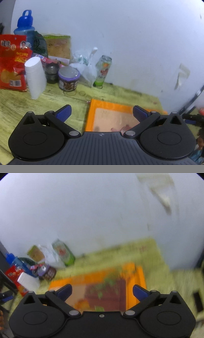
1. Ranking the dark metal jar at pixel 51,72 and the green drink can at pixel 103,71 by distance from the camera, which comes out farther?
green drink can
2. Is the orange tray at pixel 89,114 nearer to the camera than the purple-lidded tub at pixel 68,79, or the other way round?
orange tray
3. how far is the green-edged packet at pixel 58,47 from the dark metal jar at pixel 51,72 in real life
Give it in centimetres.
16.1
